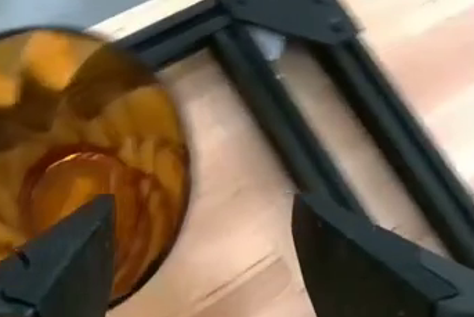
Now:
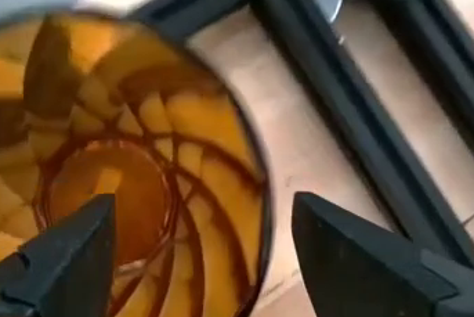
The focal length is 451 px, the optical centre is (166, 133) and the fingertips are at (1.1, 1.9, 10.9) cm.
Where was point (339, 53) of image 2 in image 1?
[275, 84]
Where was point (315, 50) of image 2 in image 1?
[258, 83]
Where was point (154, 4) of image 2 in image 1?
[128, 41]
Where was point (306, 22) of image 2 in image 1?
[250, 61]
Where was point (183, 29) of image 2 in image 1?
[150, 63]
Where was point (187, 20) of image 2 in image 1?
[154, 55]
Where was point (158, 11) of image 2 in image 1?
[131, 46]
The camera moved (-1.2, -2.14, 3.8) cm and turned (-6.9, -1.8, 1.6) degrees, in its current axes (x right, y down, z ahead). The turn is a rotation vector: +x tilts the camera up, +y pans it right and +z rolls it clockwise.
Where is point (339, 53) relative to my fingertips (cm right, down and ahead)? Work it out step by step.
Match in image 1: (275, 84)
Lens distortion: small
Corrected for the turn = (275, 84) rotated by (6.9, 1.8, -1.6) degrees = (290, 24)
Parallax in x = 290 - 339 = -49 px
Pixels from centre = 290 - 166 = 124 px
Depth = (focal length · move right - pixels from centre · move ahead) / parallax = (451 · (-1.2) - 124 · 3.8) / (-49) = (-541.2 - 471.2) / (-49) = -1012.4 / (-49) = 20.7 cm
Right of the camera = (x - centre x) · depth / focal length = (339 - 166) · 20.7 / 451 = 7.9 cm
Down from the camera = (y - centre y) · depth / focal length = (53 - 133) · 20.7 / 451 = -3.7 cm
From the fingertips = (right, down, depth) - fingertips = (7.9, -3.7, 20.7) - (1.1, 1.9, 10.9) = (6.8, -5.6, 9.8) cm
Between the fingers? no
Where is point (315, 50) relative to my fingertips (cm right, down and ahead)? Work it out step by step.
Match in image 1: (258, 83)
Lens distortion: small
Corrected for the turn = (258, 83) rotated by (6.9, 1.8, -1.6) degrees = (273, 24)
Parallax in x = 273 - 315 = -42 px
Pixels from centre = 273 - 166 = 107 px
Depth = (focal length · move right - pixels from centre · move ahead) / parallax = (451 · (-1.2) - 107 · 3.8) / (-42) = (-541.2 - 406.6) / (-42) = -947.8 / (-42) = 22.6 cm
Right of the camera = (x - centre x) · depth / focal length = (315 - 166) · 22.6 / 451 = 7.5 cm
Down from the camera = (y - centre y) · depth / focal length = (50 - 133) · 22.6 / 451 = -4.2 cm
From the fingertips = (right, down, depth) - fingertips = (7.5, -4.2, 22.6) - (1.1, 1.9, 10.9) = (6.4, -6.1, 11.7) cm
Between the fingers? no
